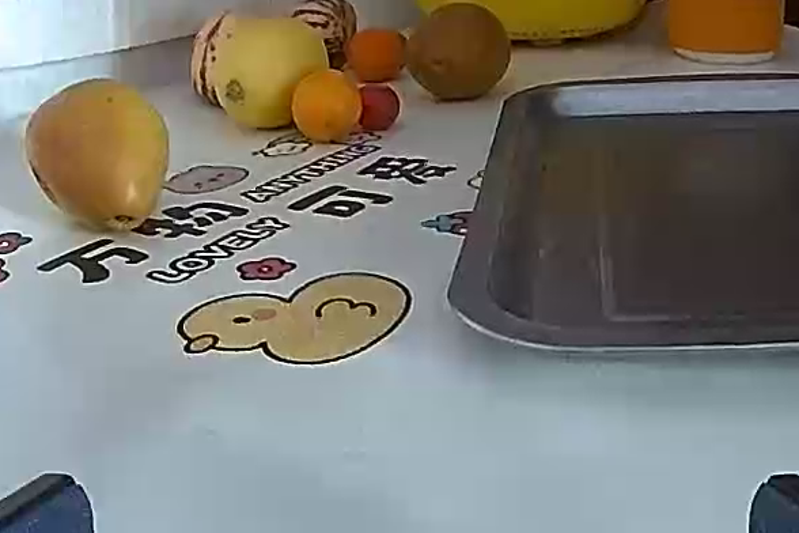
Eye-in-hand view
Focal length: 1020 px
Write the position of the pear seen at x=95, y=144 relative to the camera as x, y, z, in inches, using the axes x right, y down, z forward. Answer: (-4.6, -1.3, 13.8)
